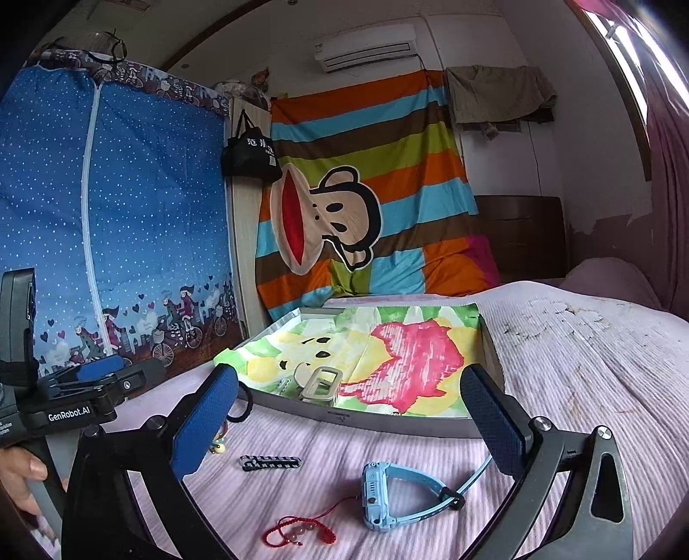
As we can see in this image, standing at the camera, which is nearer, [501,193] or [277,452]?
[277,452]

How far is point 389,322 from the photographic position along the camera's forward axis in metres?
0.456

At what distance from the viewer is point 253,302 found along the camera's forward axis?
147.7cm

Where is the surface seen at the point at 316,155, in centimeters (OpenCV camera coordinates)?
(-19.6, -89.6, 159.6)

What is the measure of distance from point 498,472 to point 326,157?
179.0 cm

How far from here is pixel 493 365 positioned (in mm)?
287

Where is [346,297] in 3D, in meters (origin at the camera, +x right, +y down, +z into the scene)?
(0.002, 0.037, 1.320)

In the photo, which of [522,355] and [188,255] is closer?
[522,355]

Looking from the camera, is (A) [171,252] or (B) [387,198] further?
(B) [387,198]

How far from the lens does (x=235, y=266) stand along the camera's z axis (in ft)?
4.433

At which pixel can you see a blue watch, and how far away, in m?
(396, 495), 0.160 m

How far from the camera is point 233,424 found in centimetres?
25.3

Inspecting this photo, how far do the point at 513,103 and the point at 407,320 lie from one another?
1.756 m

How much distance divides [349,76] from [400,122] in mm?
671

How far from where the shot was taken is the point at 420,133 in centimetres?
144.1

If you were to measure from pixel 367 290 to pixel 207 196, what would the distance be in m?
0.909

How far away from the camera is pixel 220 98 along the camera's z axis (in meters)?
1.070

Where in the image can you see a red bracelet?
[297, 532]

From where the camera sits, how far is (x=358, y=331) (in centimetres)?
46.0
